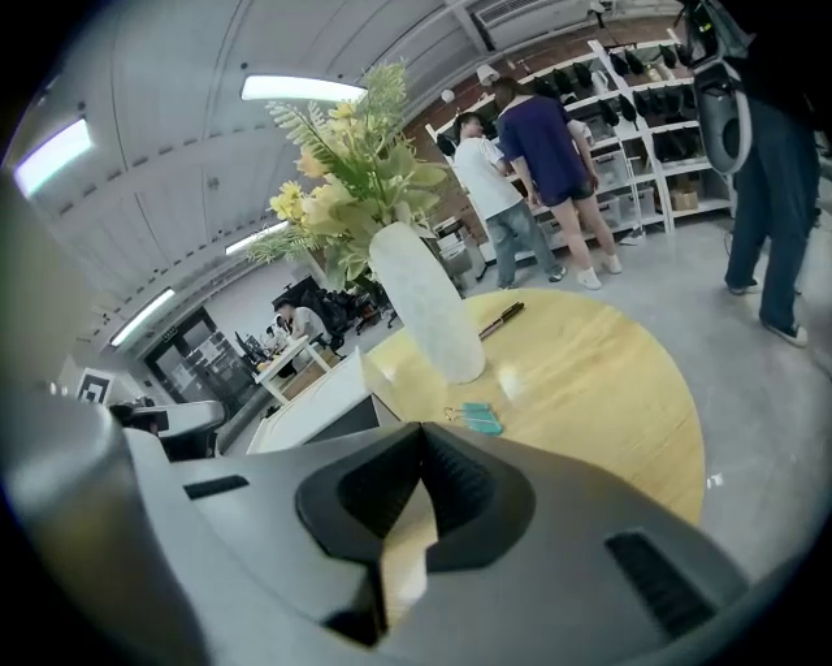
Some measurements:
For the teal clip located at x=481, y=416 versus the dark pen located at x=502, y=319, the deeper object is the dark pen.
The width of the vase located at x=427, y=311 is 0.07 meters.
The camera is separated from the vase located at x=427, y=311 by 0.20 meters.
